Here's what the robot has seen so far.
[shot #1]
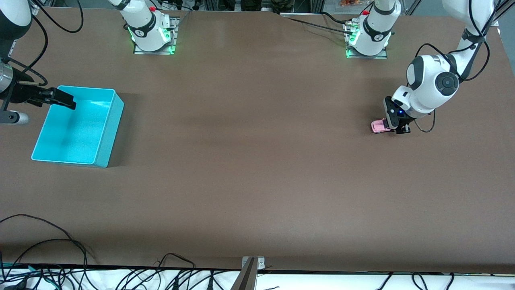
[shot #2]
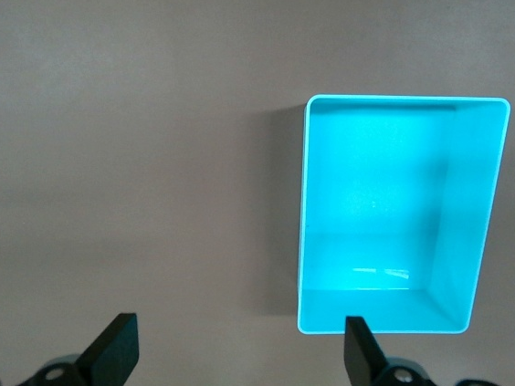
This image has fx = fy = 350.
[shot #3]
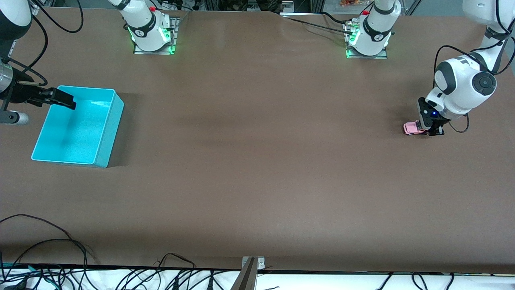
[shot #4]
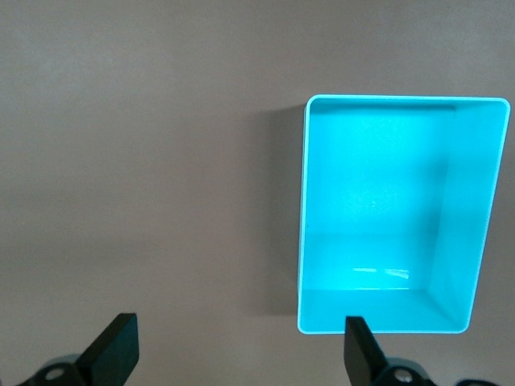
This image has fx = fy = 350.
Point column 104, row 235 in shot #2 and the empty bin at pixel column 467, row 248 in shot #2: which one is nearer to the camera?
The empty bin at pixel column 467, row 248 in shot #2.
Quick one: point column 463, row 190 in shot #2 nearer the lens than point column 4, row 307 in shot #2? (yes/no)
Yes.
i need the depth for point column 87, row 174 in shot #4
53.3 centimetres.
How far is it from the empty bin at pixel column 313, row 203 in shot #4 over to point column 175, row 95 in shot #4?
25.7 centimetres.
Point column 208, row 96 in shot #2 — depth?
49.9 centimetres.
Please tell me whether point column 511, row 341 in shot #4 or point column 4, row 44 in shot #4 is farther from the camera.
Point column 511, row 341 in shot #4.
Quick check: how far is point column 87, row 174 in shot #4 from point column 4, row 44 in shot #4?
20.1 centimetres.
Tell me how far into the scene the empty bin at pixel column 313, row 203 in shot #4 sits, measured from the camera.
53.9 centimetres.
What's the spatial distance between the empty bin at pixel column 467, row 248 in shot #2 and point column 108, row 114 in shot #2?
53.8 centimetres.
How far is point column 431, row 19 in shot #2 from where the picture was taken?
46.6 centimetres.
